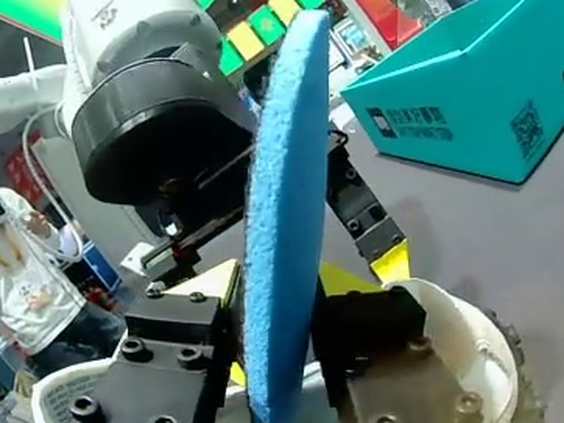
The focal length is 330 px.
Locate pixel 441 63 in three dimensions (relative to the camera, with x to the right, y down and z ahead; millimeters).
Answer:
(146, -126, 250)

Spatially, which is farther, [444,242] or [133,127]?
[444,242]

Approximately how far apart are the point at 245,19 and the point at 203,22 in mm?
7830

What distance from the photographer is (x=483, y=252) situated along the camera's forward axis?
0.237 metres

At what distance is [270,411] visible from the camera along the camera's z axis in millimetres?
75

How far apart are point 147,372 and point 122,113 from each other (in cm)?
8.9

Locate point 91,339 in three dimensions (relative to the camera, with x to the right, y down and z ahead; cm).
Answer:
(-75.7, 56.4, 112.3)

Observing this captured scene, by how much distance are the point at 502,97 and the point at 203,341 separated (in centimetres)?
29.0

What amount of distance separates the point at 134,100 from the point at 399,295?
0.112 meters

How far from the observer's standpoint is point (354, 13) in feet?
21.123

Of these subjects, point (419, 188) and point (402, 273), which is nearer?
point (402, 273)

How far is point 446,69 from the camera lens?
0.824 ft

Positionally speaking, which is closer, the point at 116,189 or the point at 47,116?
the point at 116,189

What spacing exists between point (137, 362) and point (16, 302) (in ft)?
4.342

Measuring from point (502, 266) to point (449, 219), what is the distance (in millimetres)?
101

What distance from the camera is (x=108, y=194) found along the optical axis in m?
0.136

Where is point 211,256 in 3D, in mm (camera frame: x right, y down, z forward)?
(-161, 107, 747)

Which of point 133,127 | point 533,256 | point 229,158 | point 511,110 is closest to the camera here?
point 133,127

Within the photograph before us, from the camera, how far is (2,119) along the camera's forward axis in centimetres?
41.1

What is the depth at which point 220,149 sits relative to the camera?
15.5 centimetres

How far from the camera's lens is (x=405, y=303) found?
85 mm

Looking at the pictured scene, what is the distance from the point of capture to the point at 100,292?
426.4cm

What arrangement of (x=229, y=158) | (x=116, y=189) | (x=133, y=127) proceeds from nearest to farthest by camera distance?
1. (x=133, y=127)
2. (x=116, y=189)
3. (x=229, y=158)
